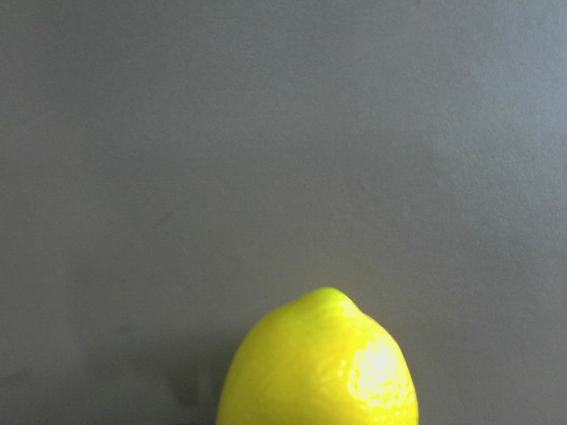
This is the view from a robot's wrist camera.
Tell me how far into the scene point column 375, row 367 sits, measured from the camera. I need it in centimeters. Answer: It's 12.5 cm away.
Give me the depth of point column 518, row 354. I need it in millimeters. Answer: It's about 178 mm away.
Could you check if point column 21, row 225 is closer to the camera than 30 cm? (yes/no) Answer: Yes
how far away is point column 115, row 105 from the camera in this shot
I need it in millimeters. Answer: The camera is 169 mm from point column 115, row 105.
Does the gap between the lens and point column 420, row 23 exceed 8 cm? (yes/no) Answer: Yes
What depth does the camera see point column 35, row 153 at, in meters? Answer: About 0.168 m.
